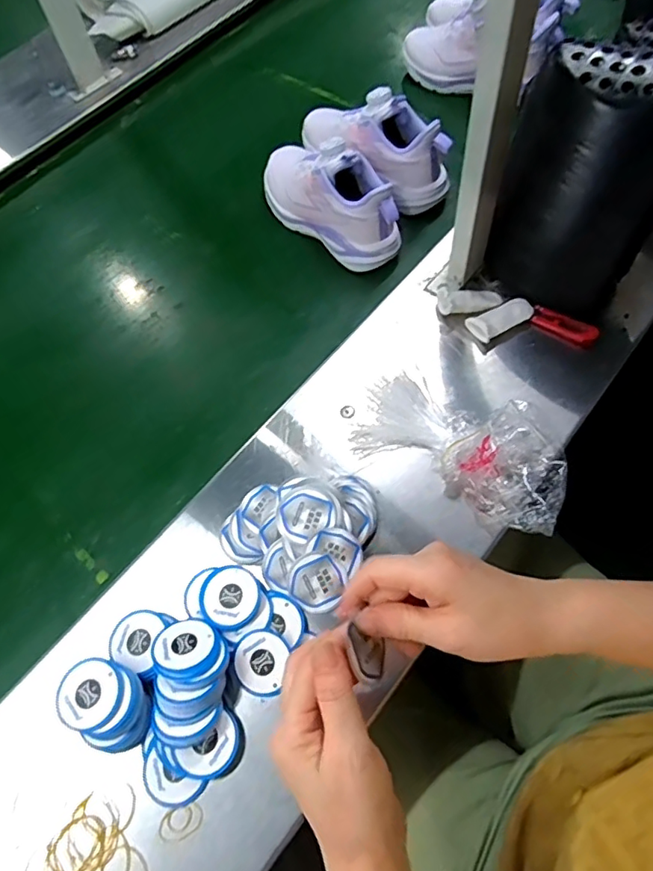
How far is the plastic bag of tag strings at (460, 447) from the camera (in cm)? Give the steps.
Opposite edges: (354, 428), (564, 497)
Physical size parallel to the image plane ≈ 20.1 cm
Size in the image = √((564 - 354)² + (497 - 428)²) = 221 px
Focal length ≈ 540 px
Depth = focal length × physical size / size in the image = 540 × 20.1 / 221 = 49.1 cm
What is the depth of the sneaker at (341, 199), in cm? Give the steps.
Opposite edges: (269, 156), (400, 247)
Physical size parallel to the image plane ≈ 18.9 cm
Size in the image = √((400 - 269)² + (247 - 156)²) = 160 px
Depth = focal length × physical size / size in the image = 540 × 18.9 / 160 = 63.8 cm
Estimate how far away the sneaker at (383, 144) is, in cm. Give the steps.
Opposite edges: (315, 108), (444, 198)
Physical size parallel to the image plane ≈ 19.9 cm
Size in the image = √((444 - 315)² + (198 - 108)²) = 157 px
Depth = focal length × physical size / size in the image = 540 × 19.9 / 157 = 68.4 cm
